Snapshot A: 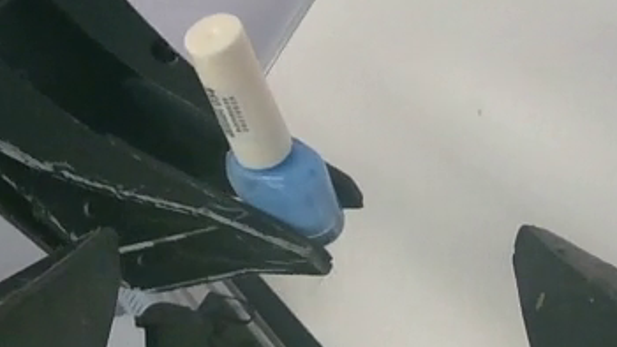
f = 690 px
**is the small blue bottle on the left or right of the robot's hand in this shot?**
left

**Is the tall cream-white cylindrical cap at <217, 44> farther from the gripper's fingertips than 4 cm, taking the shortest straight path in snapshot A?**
Yes.

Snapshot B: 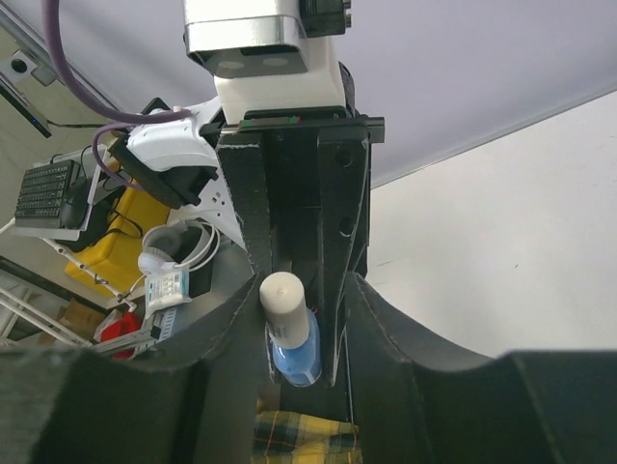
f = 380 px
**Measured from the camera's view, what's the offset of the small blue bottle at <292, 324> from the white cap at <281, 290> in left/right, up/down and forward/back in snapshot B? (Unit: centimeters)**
right by 0.3 / down by 1.4 / forward by 1.2

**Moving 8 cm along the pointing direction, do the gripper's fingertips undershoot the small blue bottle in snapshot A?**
No.

